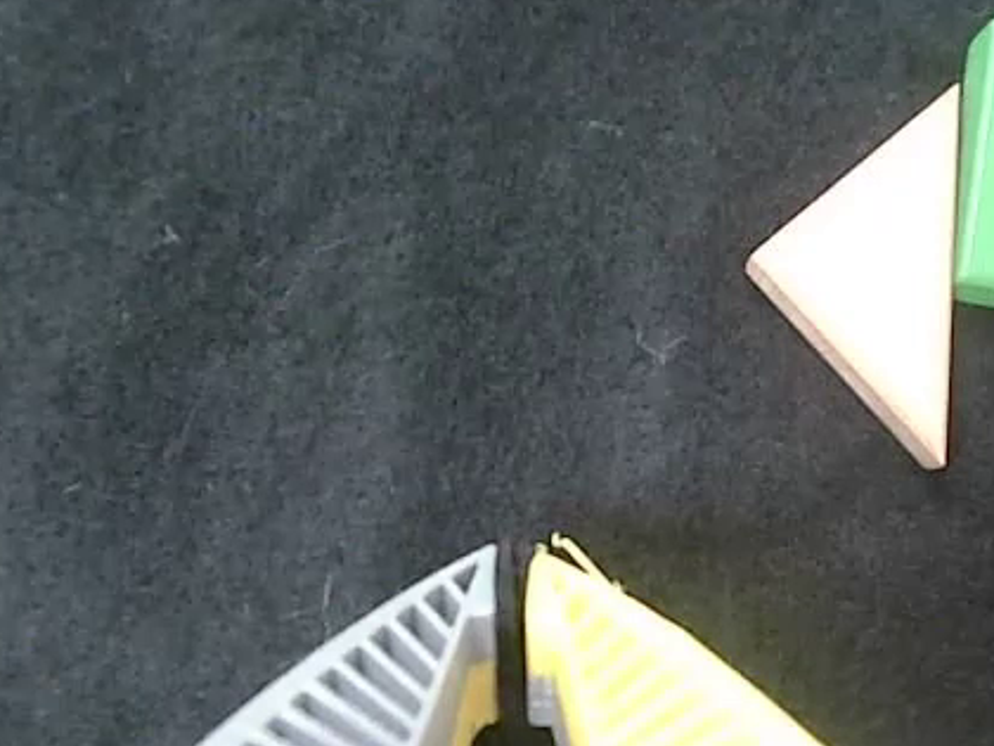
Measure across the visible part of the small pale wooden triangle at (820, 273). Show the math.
Real size ≈ 2.6 cm
Edges: (746, 271), (952, 277)
Size in pixels = sqrt((952 - 746)^2 + (277 - 271)^2) = 206 px
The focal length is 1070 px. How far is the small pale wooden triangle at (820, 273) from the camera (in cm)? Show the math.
Depth = focal length * real size / size in pixels = 1070 * 2.6 / 206 = 13.5 cm
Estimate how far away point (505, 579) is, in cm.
13.6
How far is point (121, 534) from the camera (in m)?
0.137
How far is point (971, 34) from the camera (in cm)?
14.4
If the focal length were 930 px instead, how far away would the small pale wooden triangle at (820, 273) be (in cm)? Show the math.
Depth = focal length * real size / size in pixels = 930 * 2.6 / 206 = 11.7 cm
